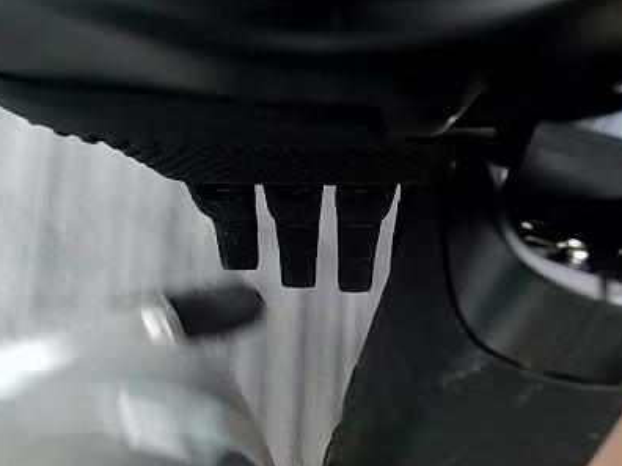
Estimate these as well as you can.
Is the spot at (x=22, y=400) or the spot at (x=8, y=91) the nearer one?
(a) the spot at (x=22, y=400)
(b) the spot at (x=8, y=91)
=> b
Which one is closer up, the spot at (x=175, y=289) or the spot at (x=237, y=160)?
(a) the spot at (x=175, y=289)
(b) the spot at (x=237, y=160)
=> b
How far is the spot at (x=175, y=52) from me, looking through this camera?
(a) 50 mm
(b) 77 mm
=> a
